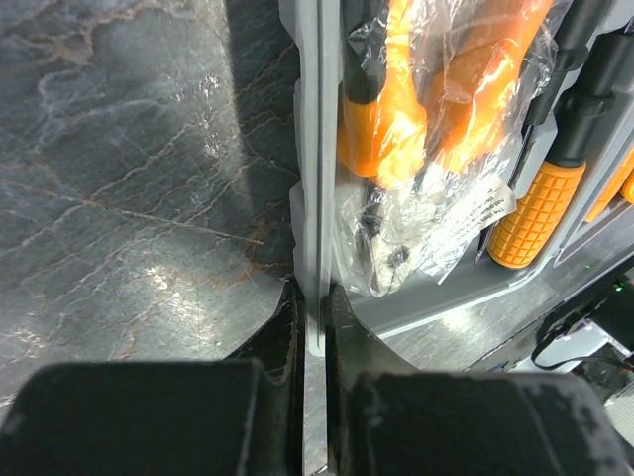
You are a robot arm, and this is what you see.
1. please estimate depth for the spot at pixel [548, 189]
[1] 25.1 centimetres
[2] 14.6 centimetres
[2]
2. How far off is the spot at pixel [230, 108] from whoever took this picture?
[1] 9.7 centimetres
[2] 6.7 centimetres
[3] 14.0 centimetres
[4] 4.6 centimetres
[1]
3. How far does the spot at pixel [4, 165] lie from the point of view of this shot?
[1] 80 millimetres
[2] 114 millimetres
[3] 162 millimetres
[1]
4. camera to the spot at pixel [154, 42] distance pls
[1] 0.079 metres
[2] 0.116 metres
[1]
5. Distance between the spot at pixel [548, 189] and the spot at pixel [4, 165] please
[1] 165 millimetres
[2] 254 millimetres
[1]
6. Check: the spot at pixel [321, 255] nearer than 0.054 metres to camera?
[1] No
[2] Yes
[1]
